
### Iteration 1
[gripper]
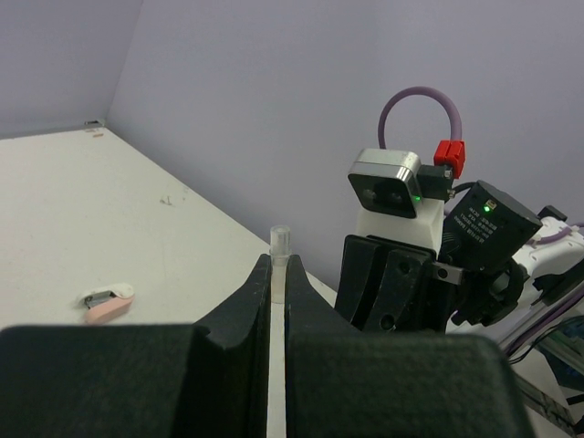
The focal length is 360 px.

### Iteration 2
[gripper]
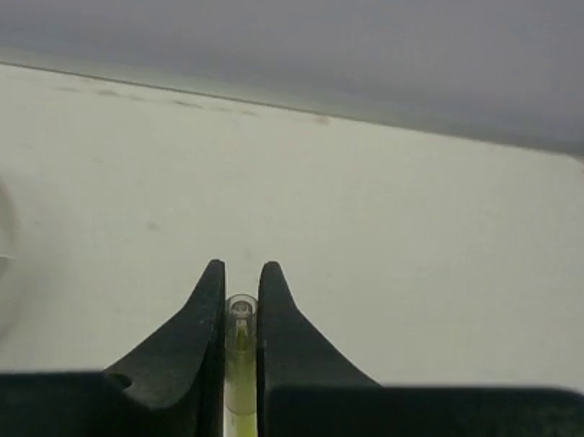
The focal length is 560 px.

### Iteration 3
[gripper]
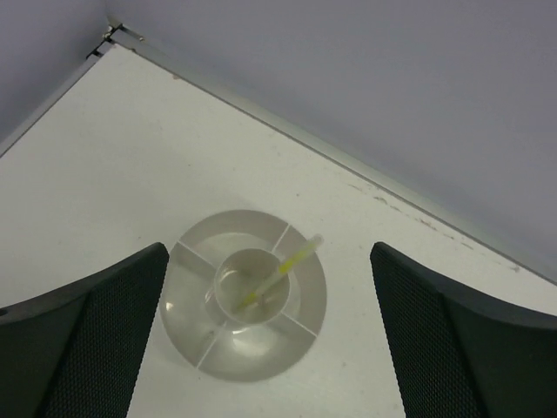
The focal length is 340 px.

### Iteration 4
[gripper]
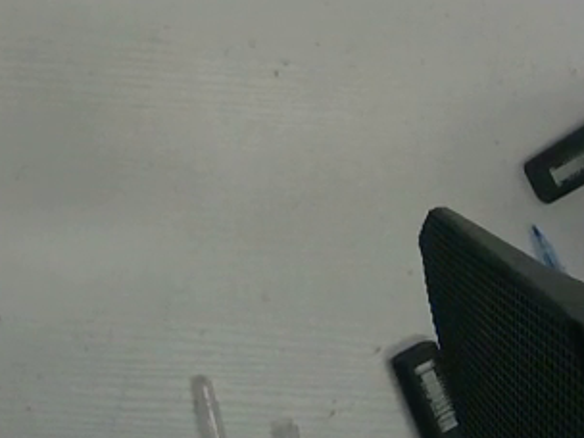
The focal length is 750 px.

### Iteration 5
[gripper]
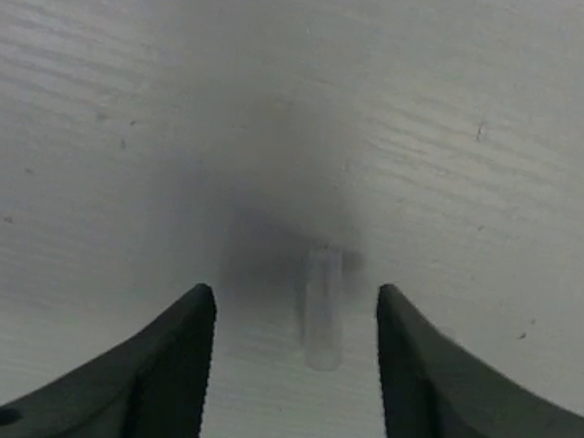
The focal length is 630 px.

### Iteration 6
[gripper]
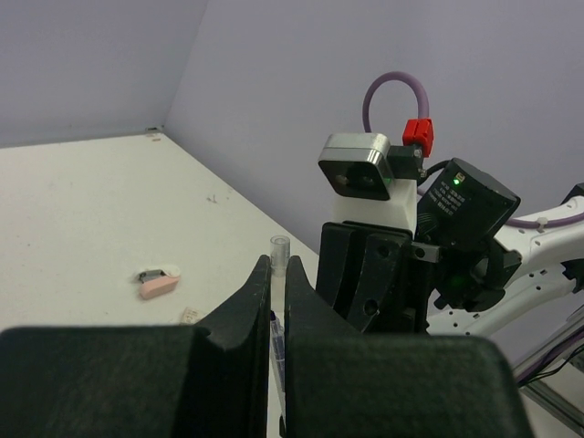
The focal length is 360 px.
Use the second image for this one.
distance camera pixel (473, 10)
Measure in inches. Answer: 24.1 in
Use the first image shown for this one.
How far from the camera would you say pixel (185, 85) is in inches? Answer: 30.6 in
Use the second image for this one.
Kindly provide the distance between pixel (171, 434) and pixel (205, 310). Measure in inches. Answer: 2.0 in
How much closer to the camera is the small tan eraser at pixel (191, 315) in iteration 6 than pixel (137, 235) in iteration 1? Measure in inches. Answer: 3.7 in
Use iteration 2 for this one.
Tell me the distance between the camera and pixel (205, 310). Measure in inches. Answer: 4.4 in
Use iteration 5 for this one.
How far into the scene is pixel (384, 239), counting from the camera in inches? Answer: 6.2 in
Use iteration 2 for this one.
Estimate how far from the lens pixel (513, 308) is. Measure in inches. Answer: 24.6 in
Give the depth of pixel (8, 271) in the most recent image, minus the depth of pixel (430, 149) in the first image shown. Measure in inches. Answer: -8.8 in
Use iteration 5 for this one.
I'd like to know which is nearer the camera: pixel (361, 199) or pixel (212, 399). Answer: Pixel (361, 199)
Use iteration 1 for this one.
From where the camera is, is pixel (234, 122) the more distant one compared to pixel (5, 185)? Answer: Yes
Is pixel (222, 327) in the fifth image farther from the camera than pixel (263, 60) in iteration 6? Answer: No
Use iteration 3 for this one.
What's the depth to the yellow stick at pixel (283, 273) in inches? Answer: 10.8 in
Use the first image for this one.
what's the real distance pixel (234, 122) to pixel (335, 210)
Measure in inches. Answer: 11.4 in
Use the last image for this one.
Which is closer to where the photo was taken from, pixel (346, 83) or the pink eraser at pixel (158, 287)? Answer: The pink eraser at pixel (158, 287)
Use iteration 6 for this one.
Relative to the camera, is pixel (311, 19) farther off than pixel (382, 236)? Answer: Yes
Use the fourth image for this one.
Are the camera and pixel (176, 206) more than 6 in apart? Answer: Yes
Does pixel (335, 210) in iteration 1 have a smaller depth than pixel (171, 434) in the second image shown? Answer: No
